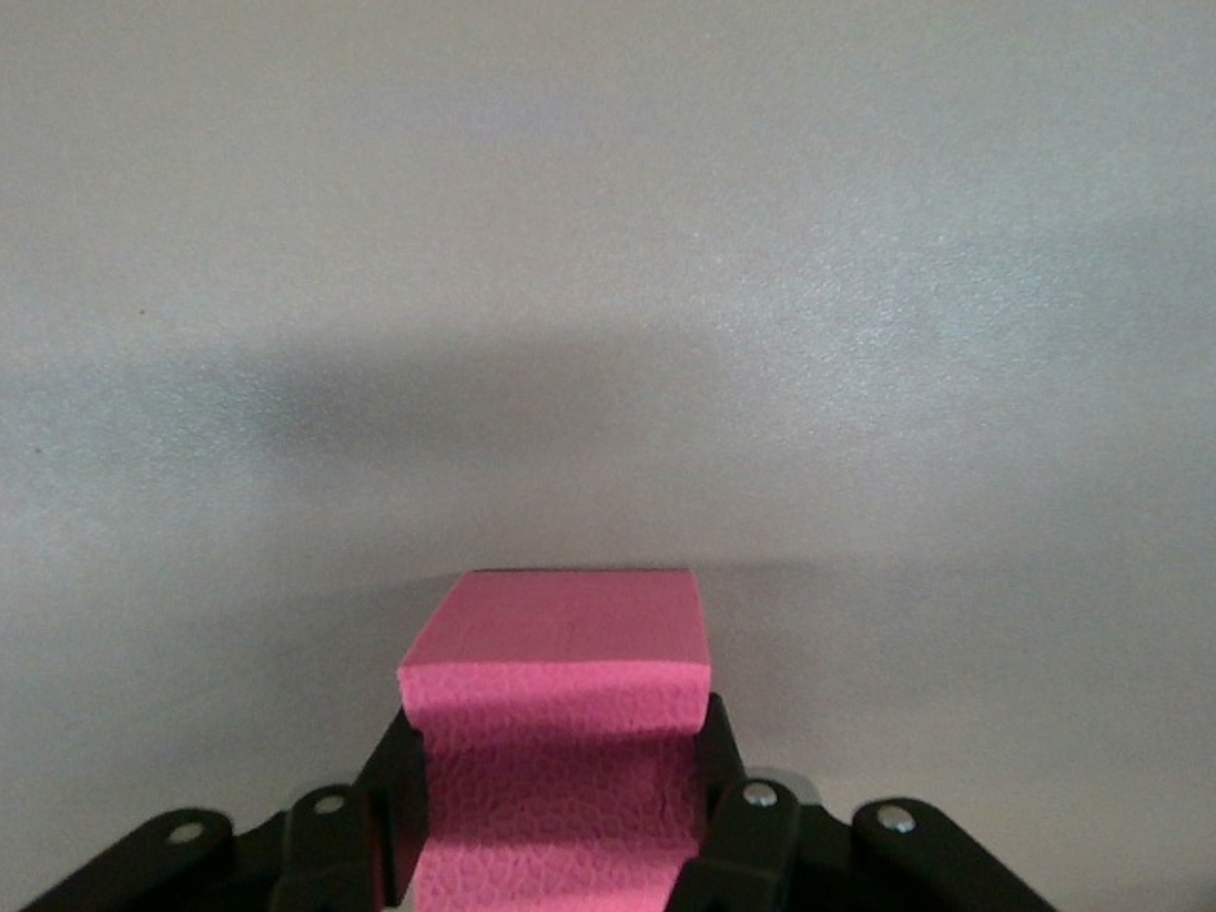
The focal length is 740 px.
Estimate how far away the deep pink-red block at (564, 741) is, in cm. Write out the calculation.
Real span ≈ 5.1 cm
Edges: (426, 741), (690, 741)
Apparent span = 690 − 426 = 264 px
Distance = focal length × real span ÷ apparent span = 740 × 5.1 ÷ 264 = 14.3 cm
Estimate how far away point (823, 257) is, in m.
0.182
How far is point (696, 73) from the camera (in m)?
0.178
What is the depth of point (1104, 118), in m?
0.176
